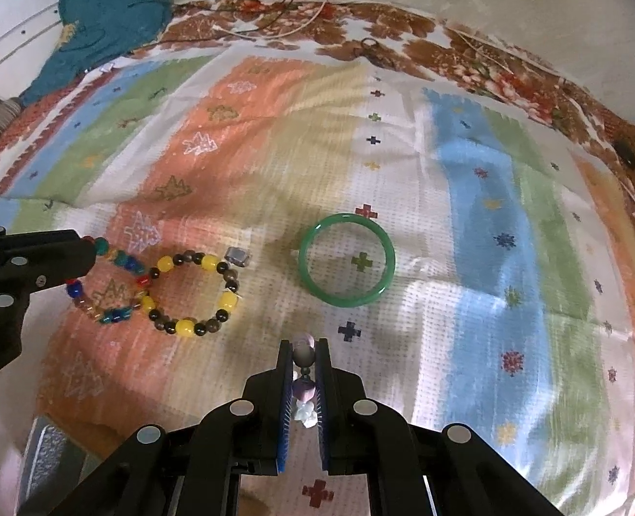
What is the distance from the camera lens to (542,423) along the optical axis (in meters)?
0.171

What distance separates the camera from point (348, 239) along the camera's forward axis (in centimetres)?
23.7

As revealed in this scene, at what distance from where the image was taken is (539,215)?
30.1cm

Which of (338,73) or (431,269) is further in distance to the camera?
(338,73)

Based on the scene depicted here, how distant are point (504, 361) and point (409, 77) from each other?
1.587 feet

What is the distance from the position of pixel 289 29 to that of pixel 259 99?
0.341 metres

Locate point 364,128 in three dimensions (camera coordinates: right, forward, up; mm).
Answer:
(57, 335, 156)

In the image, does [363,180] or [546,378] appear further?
[363,180]

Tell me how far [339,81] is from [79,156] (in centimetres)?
38.1

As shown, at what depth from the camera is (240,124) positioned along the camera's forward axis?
327 millimetres

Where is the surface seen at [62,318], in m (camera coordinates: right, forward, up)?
(-0.215, 0.182, -0.046)

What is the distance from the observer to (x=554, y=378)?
191 mm

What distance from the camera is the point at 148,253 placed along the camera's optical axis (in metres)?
0.228

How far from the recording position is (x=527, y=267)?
24.3cm

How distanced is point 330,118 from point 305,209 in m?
0.158

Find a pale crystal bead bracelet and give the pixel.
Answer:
[302,350]

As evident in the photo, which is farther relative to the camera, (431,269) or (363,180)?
(363,180)

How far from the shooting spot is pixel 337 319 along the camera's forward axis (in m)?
0.213
